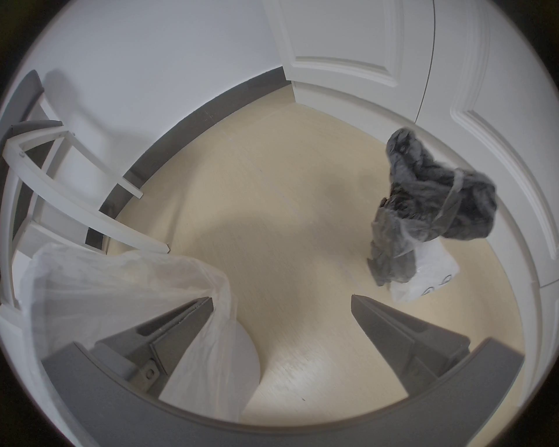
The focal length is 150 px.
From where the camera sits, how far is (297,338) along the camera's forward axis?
182mm

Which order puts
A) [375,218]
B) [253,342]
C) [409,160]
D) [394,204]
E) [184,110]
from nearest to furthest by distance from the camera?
[409,160] → [394,204] → [375,218] → [253,342] → [184,110]

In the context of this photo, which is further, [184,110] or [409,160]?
[184,110]

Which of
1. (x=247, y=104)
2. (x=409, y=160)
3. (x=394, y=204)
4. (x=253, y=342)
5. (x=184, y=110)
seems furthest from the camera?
(x=247, y=104)

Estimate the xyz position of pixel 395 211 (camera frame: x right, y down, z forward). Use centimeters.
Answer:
(10.4, -1.2, 11.5)

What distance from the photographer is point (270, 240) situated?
254 mm

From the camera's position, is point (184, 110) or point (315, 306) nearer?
point (315, 306)

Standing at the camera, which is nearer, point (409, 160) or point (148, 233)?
point (409, 160)

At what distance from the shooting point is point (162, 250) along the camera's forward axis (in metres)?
0.287

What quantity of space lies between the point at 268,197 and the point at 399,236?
0.229 m

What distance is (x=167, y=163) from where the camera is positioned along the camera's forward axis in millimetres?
506

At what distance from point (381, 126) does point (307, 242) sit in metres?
0.295

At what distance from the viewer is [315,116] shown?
375 mm

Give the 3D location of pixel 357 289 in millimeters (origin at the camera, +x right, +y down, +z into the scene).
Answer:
(111, 91, 189)

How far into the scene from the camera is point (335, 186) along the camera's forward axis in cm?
26.4

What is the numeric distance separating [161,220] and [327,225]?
0.432 m

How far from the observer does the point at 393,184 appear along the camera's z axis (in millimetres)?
113

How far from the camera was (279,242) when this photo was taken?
24.8cm

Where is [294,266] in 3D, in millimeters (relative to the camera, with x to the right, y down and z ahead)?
(23, 64, 226)

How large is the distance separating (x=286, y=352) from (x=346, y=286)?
5.09 inches

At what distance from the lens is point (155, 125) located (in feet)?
1.296

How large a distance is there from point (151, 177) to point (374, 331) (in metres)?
0.785

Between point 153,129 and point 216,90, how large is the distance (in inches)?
11.04
